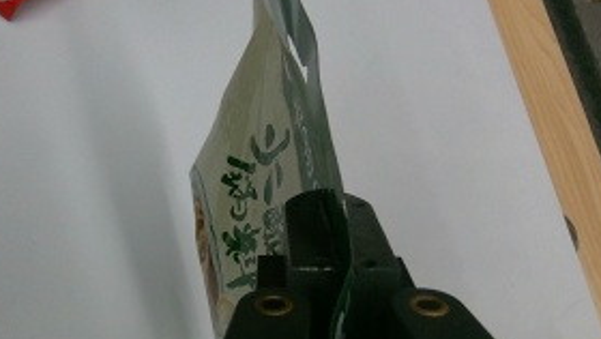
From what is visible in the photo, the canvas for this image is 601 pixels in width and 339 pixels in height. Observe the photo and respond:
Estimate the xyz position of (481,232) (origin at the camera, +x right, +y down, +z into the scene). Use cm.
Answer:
(14.3, 5.0, 36.9)

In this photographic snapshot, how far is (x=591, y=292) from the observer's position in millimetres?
410

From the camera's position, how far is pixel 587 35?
52.45 inches

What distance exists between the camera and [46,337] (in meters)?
0.263

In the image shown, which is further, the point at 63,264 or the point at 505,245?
the point at 505,245

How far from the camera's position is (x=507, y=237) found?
1.230 feet

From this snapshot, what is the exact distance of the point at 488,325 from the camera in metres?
0.351

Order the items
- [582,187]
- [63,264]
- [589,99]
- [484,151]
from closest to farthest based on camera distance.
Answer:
[63,264] → [484,151] → [582,187] → [589,99]

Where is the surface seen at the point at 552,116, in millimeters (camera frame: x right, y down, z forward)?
(235, -48, 446)

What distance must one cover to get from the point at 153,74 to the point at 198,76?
0.031 m

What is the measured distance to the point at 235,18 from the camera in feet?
1.153

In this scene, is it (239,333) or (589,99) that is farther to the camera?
(589,99)

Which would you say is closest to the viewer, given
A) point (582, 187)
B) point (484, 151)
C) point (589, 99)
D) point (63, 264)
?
point (63, 264)

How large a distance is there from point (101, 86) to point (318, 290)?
277 mm

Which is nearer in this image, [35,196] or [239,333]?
[239,333]

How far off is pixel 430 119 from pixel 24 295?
313 millimetres

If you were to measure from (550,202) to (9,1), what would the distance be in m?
0.429

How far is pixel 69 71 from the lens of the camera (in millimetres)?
306

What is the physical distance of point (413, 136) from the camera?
0.372 meters

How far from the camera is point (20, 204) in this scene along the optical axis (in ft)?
0.910

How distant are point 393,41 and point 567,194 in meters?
0.213

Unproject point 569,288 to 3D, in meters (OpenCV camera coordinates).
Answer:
(0.220, 0.098, 0.381)

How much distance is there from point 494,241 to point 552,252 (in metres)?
0.056
